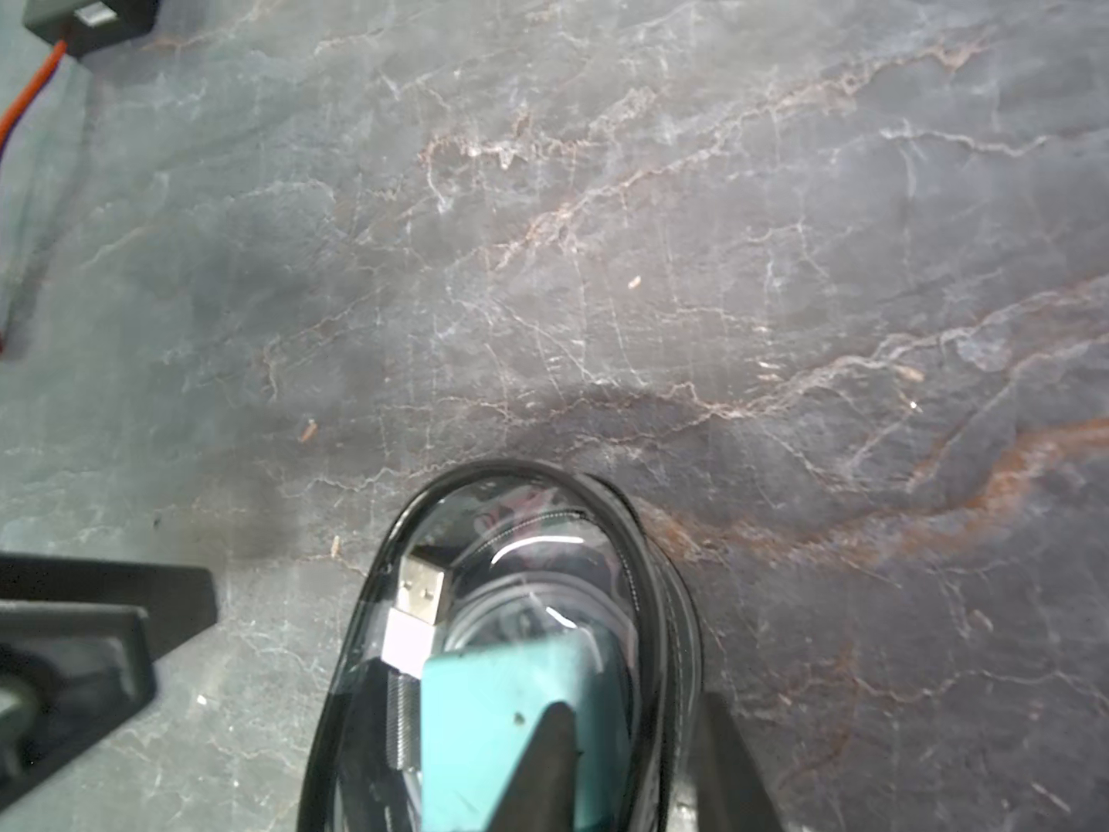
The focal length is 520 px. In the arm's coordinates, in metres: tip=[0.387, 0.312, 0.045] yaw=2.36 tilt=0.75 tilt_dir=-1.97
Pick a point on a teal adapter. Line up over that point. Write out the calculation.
Teal adapter: pixel (493, 705)
Going straight down, the gripper lands at: (633, 742)
Error right in the image ≈ -0.029 m
Error up in the image ≈ 0.004 m
Image right, in the arm's axes = (cos(yaw), sin(yaw)) = (cos(2.36), sin(2.36)) = (-0.710, 0.704)
Image up, in the arm's axes = (-sin(yaw), cos(yaw)) = (-0.704, -0.710)
Move = error right × image right + error up × image up = -0.029 × (-0.710, 0.704) + 0.004 × (-0.704, -0.710) = (0.018, -0.023) m
Target = tip + move = (0.387, 0.312) + (0.018, -0.023) = (0.405, 0.289) m
Length of the move = √(0.018² + (-0.023)²) = 0.029 m
Lined up already (within 0.02 m)? 0.029 ≥ 0.02, so no
